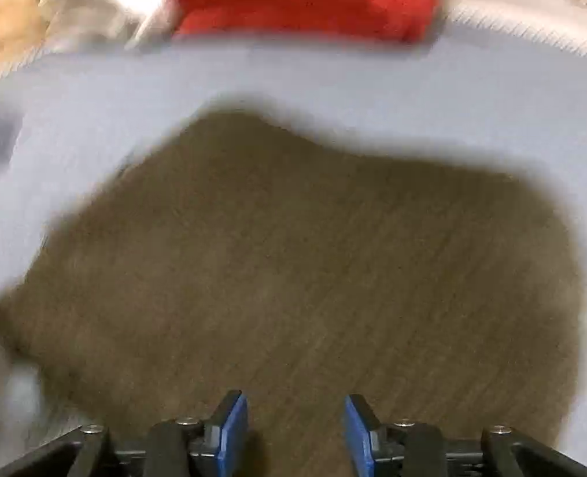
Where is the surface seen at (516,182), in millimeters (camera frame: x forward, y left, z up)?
(211, -119, 33)

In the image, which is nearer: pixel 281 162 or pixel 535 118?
pixel 281 162

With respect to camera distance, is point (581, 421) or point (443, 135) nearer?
point (581, 421)

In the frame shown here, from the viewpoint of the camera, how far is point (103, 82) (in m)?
0.750

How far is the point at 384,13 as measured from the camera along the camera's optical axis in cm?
74.9

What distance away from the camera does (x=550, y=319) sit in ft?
0.554

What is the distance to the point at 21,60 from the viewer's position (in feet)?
3.883

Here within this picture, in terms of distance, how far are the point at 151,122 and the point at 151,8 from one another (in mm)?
563

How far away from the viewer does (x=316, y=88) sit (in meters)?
0.613

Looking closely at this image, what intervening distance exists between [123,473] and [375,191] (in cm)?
18.5

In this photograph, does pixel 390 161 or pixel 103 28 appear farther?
pixel 103 28

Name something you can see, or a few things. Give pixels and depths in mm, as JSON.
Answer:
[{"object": "pants", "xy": [301, 273], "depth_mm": 207}]

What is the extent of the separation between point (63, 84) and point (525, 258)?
933 millimetres

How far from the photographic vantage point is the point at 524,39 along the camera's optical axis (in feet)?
3.098

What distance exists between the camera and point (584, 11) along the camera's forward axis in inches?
36.67

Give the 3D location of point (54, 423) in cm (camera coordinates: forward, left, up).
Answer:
(21.3, 14.4, -10.5)

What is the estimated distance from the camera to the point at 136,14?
2.976 feet

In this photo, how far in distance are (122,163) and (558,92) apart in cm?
70.1
